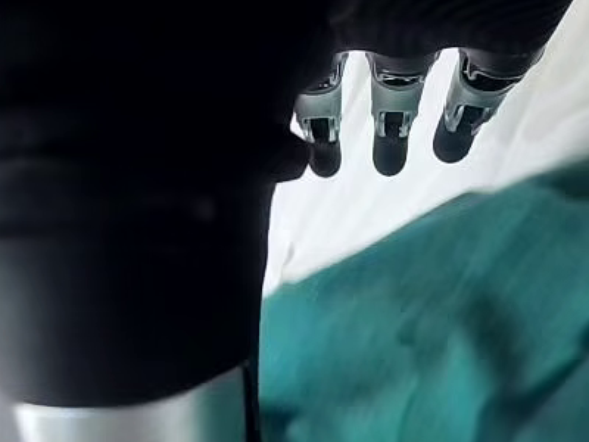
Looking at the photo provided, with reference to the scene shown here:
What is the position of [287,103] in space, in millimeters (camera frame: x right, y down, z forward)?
(-1, -17, 66)

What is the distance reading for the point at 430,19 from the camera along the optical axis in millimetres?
77

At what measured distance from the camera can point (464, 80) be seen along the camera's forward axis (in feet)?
0.418

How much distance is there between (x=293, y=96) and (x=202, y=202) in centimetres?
2.1

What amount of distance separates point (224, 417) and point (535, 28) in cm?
9.3

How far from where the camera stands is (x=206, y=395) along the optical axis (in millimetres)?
67

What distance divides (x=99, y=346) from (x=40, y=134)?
0.028m

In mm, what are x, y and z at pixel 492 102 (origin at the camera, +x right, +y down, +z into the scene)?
(59, -36, 131)

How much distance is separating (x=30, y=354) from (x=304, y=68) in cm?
5.4

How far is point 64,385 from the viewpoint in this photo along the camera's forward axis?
0.064 meters

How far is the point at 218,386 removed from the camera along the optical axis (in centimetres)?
6.9

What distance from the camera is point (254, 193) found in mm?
65

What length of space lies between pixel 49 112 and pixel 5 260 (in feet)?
0.066

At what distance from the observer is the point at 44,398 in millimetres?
65

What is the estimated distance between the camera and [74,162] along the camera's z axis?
0.180ft

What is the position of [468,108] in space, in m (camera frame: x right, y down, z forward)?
(0.053, -0.034, 0.134)

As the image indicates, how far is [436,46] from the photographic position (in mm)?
84

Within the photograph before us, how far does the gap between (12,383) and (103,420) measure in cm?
1.4
